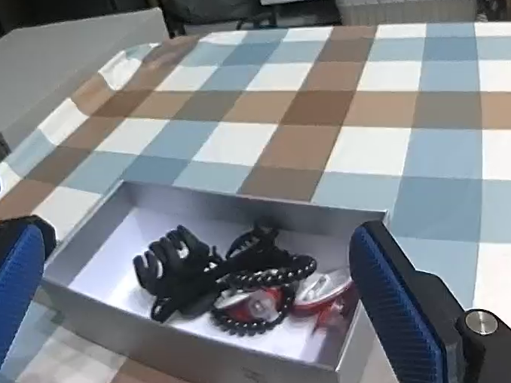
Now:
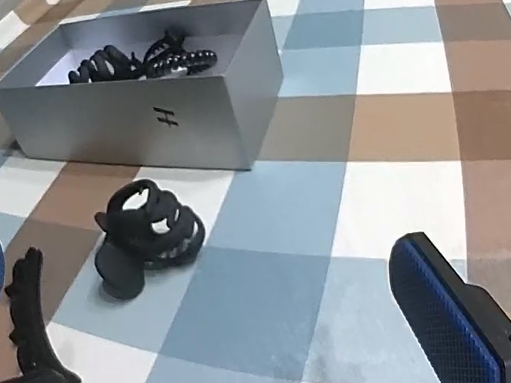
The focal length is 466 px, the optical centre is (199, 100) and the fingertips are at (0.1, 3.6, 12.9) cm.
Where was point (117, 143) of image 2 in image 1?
[189, 369]
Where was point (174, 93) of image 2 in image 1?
[269, 364]
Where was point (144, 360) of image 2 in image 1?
out of view
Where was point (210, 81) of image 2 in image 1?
[316, 370]
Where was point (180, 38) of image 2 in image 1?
[272, 230]
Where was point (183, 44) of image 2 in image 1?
[276, 238]
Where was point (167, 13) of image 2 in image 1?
[257, 194]
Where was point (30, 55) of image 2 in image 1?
[88, 222]
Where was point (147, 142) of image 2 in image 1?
[225, 378]
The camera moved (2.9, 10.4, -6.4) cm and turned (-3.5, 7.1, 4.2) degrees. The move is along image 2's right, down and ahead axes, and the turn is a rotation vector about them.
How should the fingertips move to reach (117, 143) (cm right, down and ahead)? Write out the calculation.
Match in image 1: (189, 369)
Lens distortion: too large to triangulate
Estimated depth: about 29.0 cm
Right of the camera = (x - centre x) * depth / focal length = (117 - 199) * 29.0 / 466 = -5.1 cm
Down from the camera = (y - centre y) * depth / focal length = (143 - 100) * 29.0 / 466 = 2.7 cm
Offset = (right, down, depth) - fingertips = (-5.1, 2.7, 29.0) - (0.1, 3.6, 12.9) = (-5.2, -0.9, 16.1) cm
Between the fingers? no
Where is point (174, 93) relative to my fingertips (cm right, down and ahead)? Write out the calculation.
Match in image 1: (269, 364)
Lens distortion: too large to triangulate
Estimated depth: about 24.8 cm
Right of the camera = (x - centre x) * depth / focal length = (174 - 199) * 24.8 / 466 = -1.3 cm
Down from the camera = (y - centre y) * depth / focal length = (93 - 100) * 24.8 / 466 = -0.4 cm
Offset = (right, down, depth) - fingertips = (-1.3, -0.4, 24.8) - (0.1, 3.6, 12.9) = (-1.4, -4.0, 11.9) cm
Between the fingers? no
